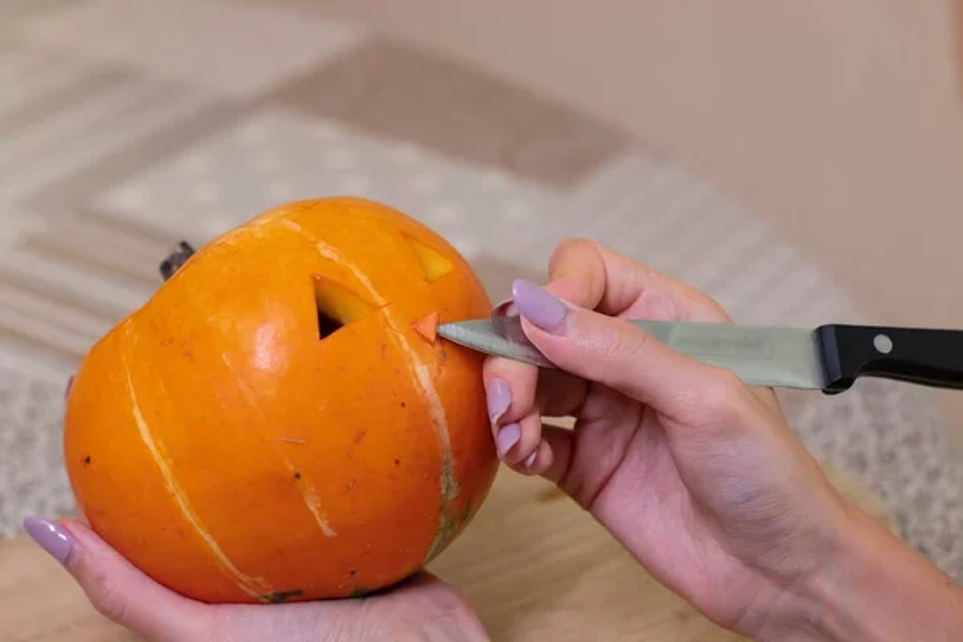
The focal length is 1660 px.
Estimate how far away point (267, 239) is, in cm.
50.0
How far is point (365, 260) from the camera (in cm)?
49.5
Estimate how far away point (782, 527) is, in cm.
51.6
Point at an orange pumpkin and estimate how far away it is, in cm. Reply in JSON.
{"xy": [289, 410], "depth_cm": 47.8}
